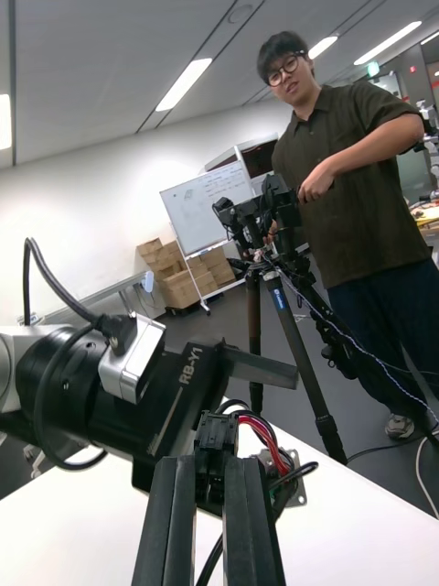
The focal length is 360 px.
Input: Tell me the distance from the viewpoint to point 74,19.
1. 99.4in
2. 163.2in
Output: 1. 99.4in
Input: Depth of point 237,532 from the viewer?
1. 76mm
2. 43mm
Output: 1. 76mm
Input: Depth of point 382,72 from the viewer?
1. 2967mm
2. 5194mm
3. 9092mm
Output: 2. 5194mm
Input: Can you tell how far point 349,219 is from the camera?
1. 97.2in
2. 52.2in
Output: 2. 52.2in
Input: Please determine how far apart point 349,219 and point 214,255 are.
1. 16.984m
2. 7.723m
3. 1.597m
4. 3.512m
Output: 4. 3.512m
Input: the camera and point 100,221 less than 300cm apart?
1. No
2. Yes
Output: 1. No
